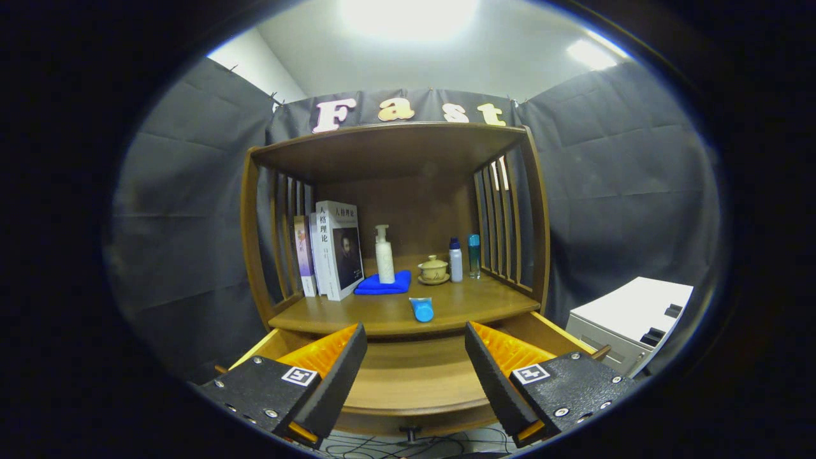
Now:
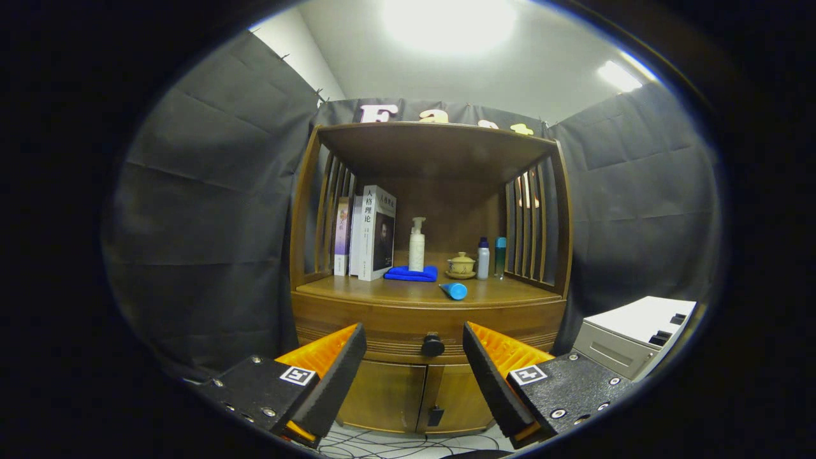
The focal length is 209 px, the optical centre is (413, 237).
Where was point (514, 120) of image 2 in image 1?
[481, 101]
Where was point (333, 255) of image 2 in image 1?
[300, 277]
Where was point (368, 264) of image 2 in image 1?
[335, 284]
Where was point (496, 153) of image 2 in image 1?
[460, 147]
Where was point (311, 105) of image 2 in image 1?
[266, 111]
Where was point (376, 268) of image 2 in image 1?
[344, 285]
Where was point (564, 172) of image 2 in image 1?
[535, 159]
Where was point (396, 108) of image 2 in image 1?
[354, 102]
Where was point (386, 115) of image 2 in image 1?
[343, 110]
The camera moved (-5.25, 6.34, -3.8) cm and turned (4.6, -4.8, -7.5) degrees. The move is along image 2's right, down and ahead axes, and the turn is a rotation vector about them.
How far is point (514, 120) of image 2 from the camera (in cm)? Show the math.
In image 1: (481, 101)
Lens distortion: too large to triangulate
Depth: about 124.4 cm
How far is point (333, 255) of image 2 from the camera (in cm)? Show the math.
In image 1: (300, 277)
Lens distortion: too large to triangulate
Depth: about 52.3 cm
